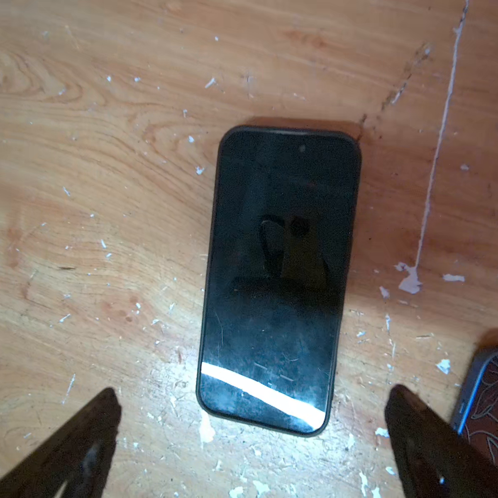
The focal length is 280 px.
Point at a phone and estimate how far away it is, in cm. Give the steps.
Position in the image: (286, 173)
Edges: (258, 425), (293, 129)
Span in pixels = √((293 − 258)² + (425 − 129)²) = 298 px
Actual span ≈ 15.1 cm
Depth = focal length × actual span ÷ span in pixels = 280 × 15.1 ÷ 298 = 14.2 cm
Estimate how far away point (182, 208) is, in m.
0.166
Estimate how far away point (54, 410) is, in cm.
18.4
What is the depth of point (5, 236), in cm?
18.6
